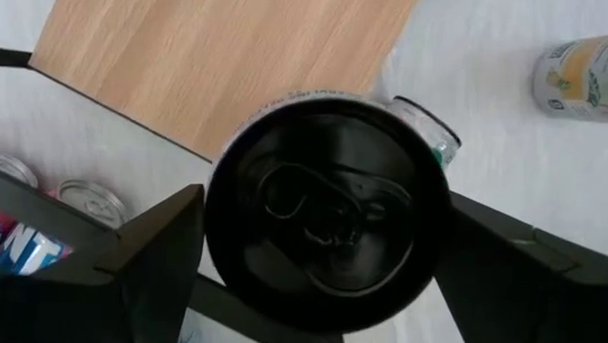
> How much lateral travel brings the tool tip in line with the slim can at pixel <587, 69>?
18.4 centimetres to the right.
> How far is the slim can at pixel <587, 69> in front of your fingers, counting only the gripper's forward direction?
About 13.0 centimetres.
